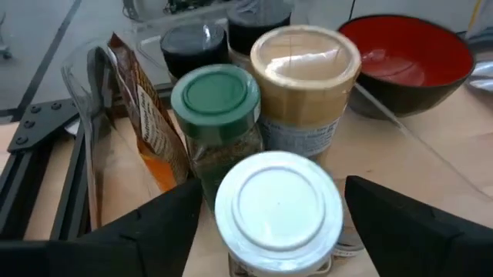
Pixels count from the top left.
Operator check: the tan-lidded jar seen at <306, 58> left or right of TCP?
Pretty sure it's right.
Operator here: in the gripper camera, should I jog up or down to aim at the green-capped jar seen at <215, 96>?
That's a move up.
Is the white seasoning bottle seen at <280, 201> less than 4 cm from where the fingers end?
yes
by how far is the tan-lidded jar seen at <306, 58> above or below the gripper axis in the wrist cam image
Approximately 5.1 cm up.
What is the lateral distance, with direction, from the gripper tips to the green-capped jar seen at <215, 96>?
It comes to 2.6 cm left.
